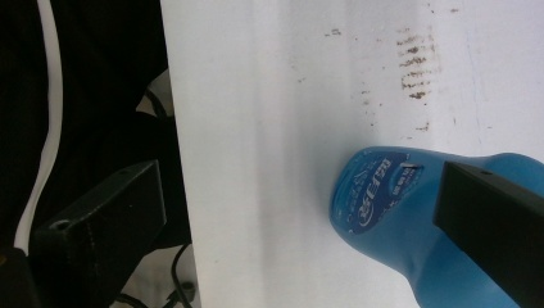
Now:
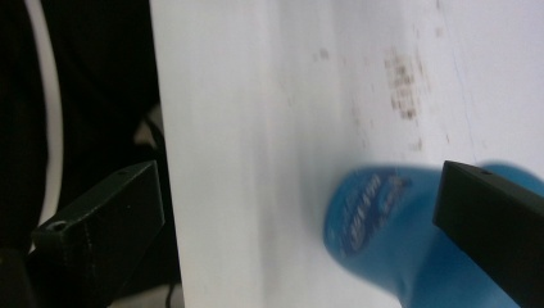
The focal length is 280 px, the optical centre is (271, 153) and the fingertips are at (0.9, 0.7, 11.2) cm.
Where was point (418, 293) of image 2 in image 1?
[428, 274]
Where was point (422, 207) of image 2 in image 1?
[433, 193]
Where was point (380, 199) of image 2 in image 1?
[389, 181]
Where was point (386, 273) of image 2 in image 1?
[396, 255]
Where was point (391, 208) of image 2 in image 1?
[402, 190]
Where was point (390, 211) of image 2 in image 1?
[401, 192]
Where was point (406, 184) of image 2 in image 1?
[417, 166]
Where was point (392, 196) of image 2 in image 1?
[401, 178]
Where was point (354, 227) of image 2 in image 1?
[362, 207]
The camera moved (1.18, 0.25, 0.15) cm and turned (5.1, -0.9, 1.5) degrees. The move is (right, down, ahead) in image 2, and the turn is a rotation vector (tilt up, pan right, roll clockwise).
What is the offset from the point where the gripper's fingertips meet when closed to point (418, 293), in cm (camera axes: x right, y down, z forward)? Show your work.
Same point in image 1: (428, 274)
Lens distortion: small
Corrected for the turn = (428, 274) rotated by (-5.1, 0.9, -1.5) degrees = (445, 302)
Shift in x = 445 - 418 = 27 px
Pixels from centre = 445 - 271 = 174 px
Depth = (focal length * move right - pixels from centre * move ahead) / shift = (280 * 1.18 - 174 * 0.15) / 27 = (330.4 - 26.1) / 27 = 304.3 / 27 = 11.3 cm
Right of the camera = (x - centre x) * depth / focal length = (418 - 271) * 11.3 / 280 = 5.9 cm
Down from the camera = (y - centre y) * depth / focal length = (293 - 153) * 11.3 / 280 = 5.7 cm
From the fingertips = (right, down, depth) - fingertips = (5.9, 5.7, 11.3) - (0.9, 0.7, 11.2) = (5.0, 5.0, 0.1) cm
Would the fingertips close on that exact spot? no
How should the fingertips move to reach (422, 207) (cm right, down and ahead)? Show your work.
Same point in image 1: (433, 193)
Lens distortion: small
Corrected for the turn = (433, 193) rotated by (-5.1, 0.9, -1.5) degrees = (443, 215)
Shift in x = 443 - 422 = 21 px
Pixels from centre = 443 - 271 = 172 px
Depth = (focal length * move right - pixels from centre * move ahead) / shift = (280 * 1.18 - 172 * 0.15) / 21 = (330.4 - 25.8) / 21 = 304.6 / 21 = 14.5 cm
Right of the camera = (x - centre x) * depth / focal length = (422 - 271) * 14.5 / 280 = 7.8 cm
Down from the camera = (y - centre y) * depth / focal length = (207 - 153) * 14.5 / 280 = 2.8 cm
From the fingertips = (right, down, depth) - fingertips = (7.8, 2.8, 14.5) - (0.9, 0.7, 11.2) = (6.9, 2.1, 3.3) cm
Would the fingertips close on that exact spot? no
